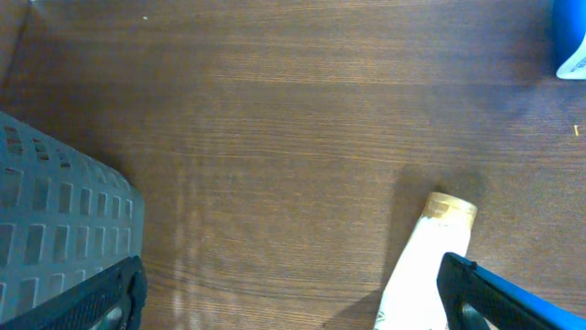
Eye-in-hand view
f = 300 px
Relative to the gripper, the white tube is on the right.
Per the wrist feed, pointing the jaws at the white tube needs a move down.
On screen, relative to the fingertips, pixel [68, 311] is lower.
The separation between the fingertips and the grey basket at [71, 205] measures 24 centimetres.
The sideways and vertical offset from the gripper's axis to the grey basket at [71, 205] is 18 centimetres to the left and 6 centimetres down.
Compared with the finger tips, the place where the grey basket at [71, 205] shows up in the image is higher.
